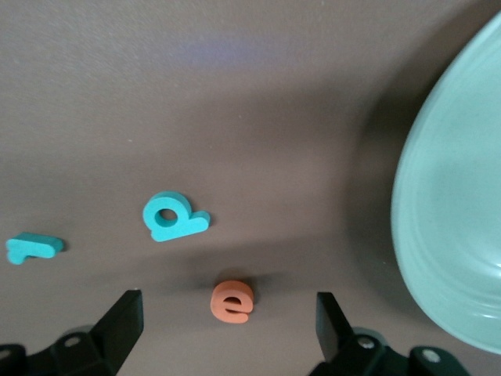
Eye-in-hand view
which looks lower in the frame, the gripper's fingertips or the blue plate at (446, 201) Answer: In the frame, the gripper's fingertips appear lower than the blue plate at (446, 201).
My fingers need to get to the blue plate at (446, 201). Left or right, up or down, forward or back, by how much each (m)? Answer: Go 0.113 metres right, 0.054 metres up and 0.001 metres back.
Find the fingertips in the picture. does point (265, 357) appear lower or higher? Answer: In the picture, point (265, 357) appears lower than the fingertips.
